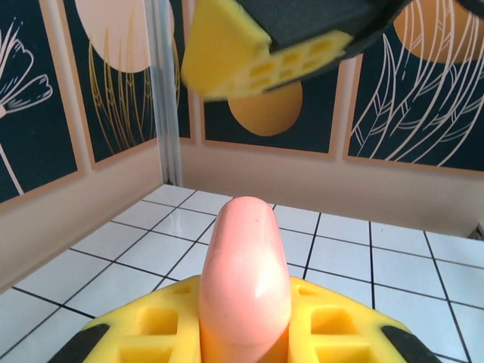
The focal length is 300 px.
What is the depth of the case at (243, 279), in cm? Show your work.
Real size: about 2.0 cm
Edges: (200, 279), (289, 279)
Size in the image = 289 - 200 = 89 px
Depth = focal length * real size / size in the image = 300 * 2.0 / 89 = 6.7 cm
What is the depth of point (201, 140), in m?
0.775
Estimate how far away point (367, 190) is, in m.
0.668
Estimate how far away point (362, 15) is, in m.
0.098
